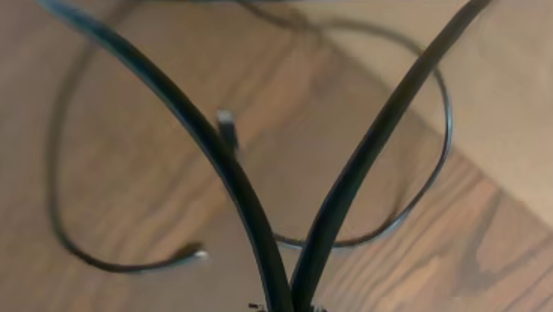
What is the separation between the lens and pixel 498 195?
0.452 meters

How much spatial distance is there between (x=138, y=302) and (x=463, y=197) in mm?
307

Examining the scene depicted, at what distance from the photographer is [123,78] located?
0.455 m

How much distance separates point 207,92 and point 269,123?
6.4 cm

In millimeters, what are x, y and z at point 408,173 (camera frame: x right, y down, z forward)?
(123, 16, 453)

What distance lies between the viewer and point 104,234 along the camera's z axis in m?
0.418

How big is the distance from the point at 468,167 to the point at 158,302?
0.308 meters

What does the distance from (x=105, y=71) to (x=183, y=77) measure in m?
0.072

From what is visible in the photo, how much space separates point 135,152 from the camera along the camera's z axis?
1.439 feet

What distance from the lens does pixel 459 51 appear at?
0.364 metres

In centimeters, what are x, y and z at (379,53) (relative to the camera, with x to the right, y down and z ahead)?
(9.1, -9.0, 43.1)

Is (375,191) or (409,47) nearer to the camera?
(409,47)

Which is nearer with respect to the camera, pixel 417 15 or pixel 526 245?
pixel 417 15

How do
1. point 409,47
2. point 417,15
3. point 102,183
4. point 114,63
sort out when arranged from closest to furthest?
point 417,15 → point 409,47 → point 102,183 → point 114,63

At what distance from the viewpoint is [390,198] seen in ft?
1.462

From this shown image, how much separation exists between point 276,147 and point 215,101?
0.236 ft

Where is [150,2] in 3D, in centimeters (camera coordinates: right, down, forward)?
(-12.1, -14.7, 47.6)

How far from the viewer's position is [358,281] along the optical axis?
0.425 m

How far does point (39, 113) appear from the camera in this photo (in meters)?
0.440

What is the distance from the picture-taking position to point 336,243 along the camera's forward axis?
0.429 m

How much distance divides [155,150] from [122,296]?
0.129 m

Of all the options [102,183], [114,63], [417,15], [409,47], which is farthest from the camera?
[114,63]
